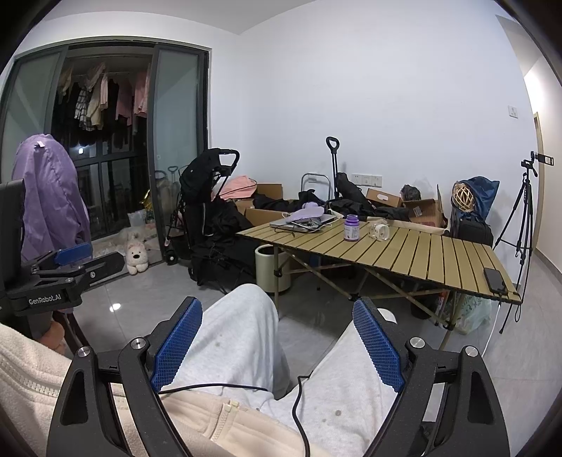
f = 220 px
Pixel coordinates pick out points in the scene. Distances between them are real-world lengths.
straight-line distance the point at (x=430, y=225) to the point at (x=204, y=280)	1.510 m
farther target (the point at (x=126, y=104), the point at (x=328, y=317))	The point at (x=126, y=104)
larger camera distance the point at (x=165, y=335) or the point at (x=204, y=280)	The point at (x=204, y=280)
